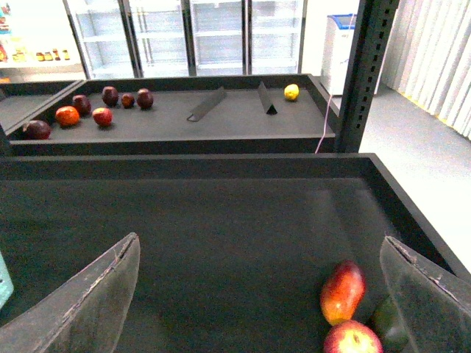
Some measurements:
**Based on the image, should the gripper go right or left to steer clear of the orange-red fruit at (344, 290)?
A. right B. left**
B. left

**Would the apple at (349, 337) have to shift to the right or to the left to be centred horizontally in the shot?
A. left B. right**
A. left

